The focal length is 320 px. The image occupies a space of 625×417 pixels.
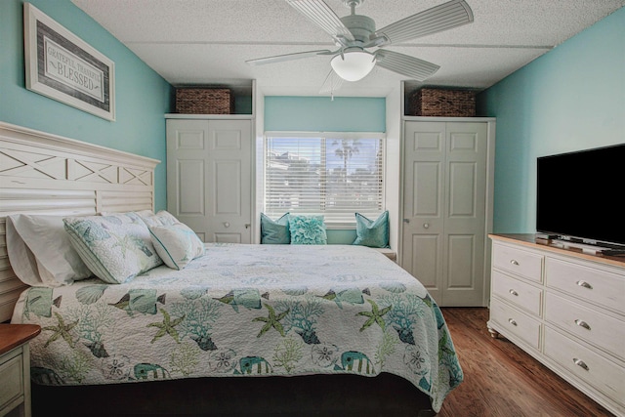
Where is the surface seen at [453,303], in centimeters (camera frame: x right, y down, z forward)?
(158, 106, 354)

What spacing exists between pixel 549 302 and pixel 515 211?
126 cm

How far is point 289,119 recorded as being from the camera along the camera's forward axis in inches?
157

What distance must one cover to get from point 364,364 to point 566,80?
8.98ft

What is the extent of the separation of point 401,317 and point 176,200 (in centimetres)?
275

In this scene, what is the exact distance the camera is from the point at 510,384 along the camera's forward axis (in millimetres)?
2072

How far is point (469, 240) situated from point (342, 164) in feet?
5.66

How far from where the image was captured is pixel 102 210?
2260 millimetres

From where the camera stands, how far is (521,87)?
3.09m

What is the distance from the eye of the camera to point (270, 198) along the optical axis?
404 centimetres

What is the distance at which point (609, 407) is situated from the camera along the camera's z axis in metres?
1.69

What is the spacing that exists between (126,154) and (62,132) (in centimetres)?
50

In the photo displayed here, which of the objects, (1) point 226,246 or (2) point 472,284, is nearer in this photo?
(1) point 226,246

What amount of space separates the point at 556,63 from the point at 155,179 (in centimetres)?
380

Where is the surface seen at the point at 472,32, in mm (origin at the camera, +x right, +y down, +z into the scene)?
(1208, -1330, 2398)

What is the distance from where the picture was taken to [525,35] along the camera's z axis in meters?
2.45

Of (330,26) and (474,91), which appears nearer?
(330,26)

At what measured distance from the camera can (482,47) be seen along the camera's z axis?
2.65 m

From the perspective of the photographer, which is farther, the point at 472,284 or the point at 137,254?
the point at 472,284

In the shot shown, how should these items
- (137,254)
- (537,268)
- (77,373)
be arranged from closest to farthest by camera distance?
(77,373) → (137,254) → (537,268)

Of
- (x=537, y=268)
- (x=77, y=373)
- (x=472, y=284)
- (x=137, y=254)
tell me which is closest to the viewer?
(x=77, y=373)

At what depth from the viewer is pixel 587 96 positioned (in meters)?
2.37

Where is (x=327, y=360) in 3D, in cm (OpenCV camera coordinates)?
(7, 74, 154)
